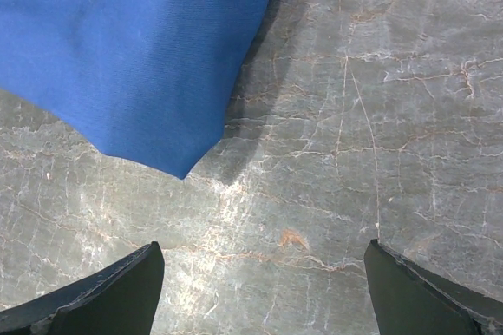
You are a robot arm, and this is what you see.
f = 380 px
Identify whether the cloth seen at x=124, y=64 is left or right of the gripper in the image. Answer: Should be left.
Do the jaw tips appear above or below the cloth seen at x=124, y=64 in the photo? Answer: In the photo, the jaw tips are below the cloth seen at x=124, y=64.
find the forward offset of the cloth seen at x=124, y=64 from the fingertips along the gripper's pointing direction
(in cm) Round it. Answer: 10 cm forward.
